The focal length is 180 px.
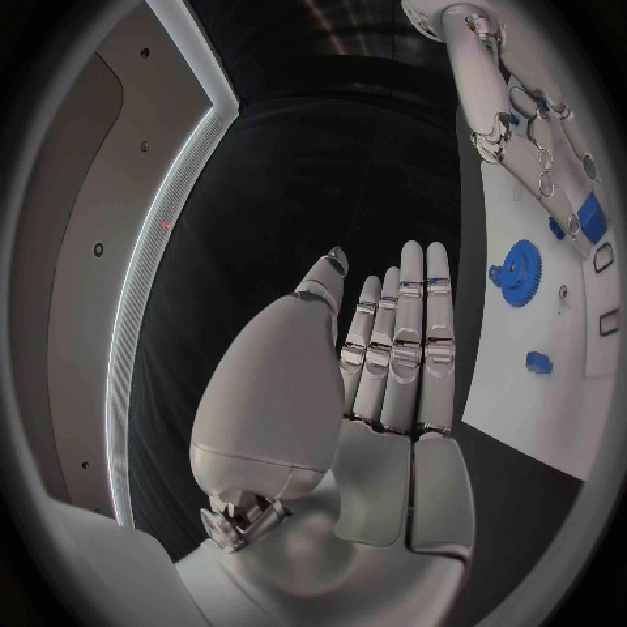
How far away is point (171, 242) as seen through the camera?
89.8 cm

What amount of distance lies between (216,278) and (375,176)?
709 millimetres

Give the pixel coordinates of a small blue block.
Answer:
[538, 362]

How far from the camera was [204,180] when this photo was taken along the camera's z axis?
3.024ft

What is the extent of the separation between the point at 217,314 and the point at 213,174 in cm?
80.8

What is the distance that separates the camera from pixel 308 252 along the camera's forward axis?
58.2 cm

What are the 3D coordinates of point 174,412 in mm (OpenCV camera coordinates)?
(-648, 355, 621)

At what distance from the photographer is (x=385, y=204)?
54.0 cm

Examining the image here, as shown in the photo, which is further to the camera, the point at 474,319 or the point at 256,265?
the point at 256,265

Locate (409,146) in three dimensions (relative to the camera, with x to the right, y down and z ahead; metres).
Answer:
(0.377, -0.546, 0.541)

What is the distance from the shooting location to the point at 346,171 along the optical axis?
60.1 centimetres

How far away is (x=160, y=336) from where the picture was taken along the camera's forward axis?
75.3 centimetres

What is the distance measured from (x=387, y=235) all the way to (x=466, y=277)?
341 millimetres

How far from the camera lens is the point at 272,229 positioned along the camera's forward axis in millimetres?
644

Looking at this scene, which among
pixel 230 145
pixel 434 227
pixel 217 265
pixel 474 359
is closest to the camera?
pixel 474 359

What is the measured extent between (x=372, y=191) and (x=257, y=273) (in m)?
0.47

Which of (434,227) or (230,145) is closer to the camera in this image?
(434,227)

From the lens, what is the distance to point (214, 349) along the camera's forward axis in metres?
0.61
